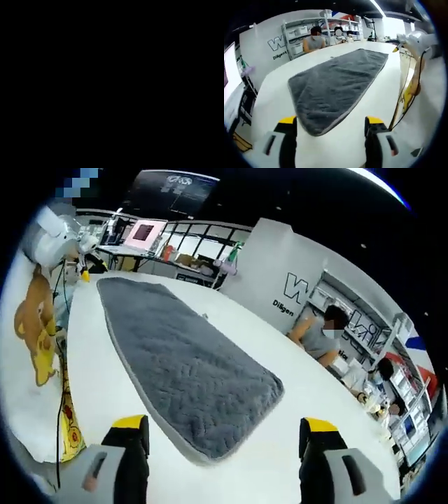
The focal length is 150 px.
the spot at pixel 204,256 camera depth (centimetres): 344
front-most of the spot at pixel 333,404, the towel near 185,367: towel near 185,367
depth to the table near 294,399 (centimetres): 36
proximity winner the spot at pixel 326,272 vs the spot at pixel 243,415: spot at pixel 243,415
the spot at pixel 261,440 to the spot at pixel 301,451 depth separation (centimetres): 13
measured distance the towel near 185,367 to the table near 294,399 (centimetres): 30
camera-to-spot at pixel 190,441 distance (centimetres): 14
